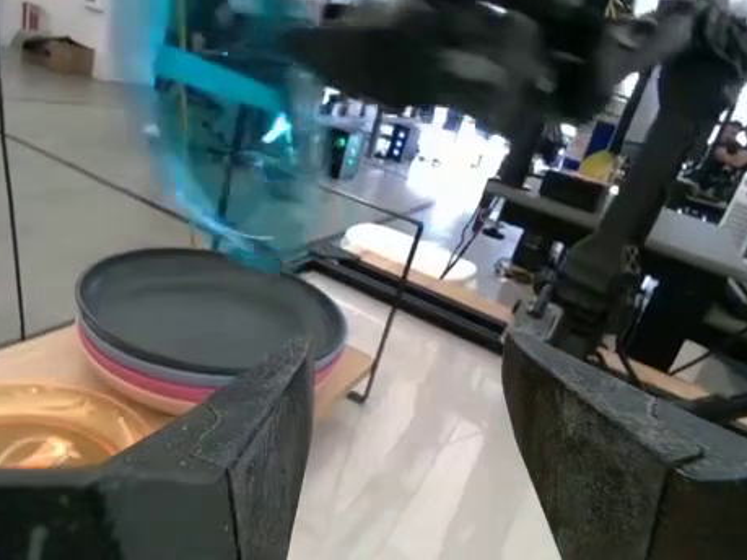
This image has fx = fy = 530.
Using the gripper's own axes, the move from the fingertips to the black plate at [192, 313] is 6.1 inches to the left, 5.1 inches down and 12.3 inches forward.
